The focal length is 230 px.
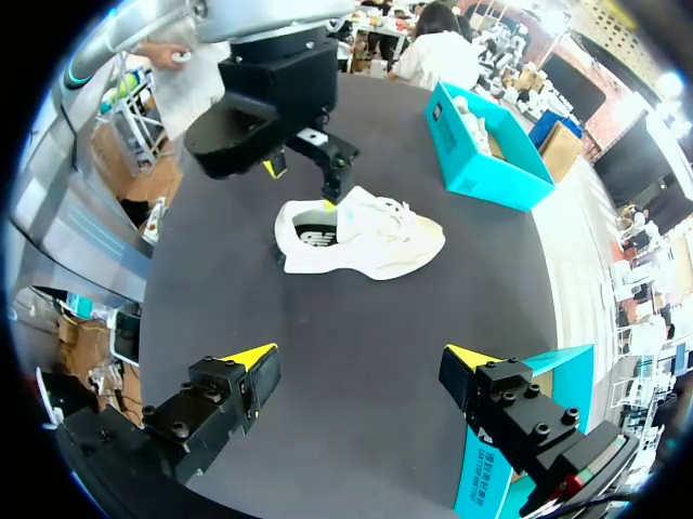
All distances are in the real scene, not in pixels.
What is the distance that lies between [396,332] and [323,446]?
23.5 cm

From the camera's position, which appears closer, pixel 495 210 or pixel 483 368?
pixel 483 368

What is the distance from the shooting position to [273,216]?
0.401 meters

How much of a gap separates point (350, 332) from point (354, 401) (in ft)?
0.383

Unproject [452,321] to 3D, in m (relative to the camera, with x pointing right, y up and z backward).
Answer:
(0.168, -0.104, -0.392)

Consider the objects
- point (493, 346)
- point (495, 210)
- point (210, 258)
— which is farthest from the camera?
point (495, 210)

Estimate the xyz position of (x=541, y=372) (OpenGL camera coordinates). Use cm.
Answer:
(27.7, -16.4, -24.0)

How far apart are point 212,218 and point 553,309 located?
2.805ft

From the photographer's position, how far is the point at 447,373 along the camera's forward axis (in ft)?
0.332

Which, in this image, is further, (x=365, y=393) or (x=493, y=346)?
(x=493, y=346)

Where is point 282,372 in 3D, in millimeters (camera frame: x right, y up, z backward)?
(-125, -168, -315)

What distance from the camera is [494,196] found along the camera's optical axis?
1.635 feet

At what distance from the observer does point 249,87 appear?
0.308 feet

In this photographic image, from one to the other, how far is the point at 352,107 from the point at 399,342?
2.097 ft

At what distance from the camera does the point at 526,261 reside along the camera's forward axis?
1.584 ft

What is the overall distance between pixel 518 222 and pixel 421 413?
0.543 m

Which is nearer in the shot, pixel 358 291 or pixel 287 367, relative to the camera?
pixel 287 367

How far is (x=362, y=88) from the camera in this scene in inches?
24.46

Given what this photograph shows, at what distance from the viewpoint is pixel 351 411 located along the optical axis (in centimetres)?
31.2

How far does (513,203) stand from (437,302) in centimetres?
39.0

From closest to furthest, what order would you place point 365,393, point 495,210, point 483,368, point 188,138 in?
point 483,368
point 188,138
point 365,393
point 495,210

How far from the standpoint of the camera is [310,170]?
1.482ft

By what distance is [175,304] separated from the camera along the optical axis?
1.017 feet
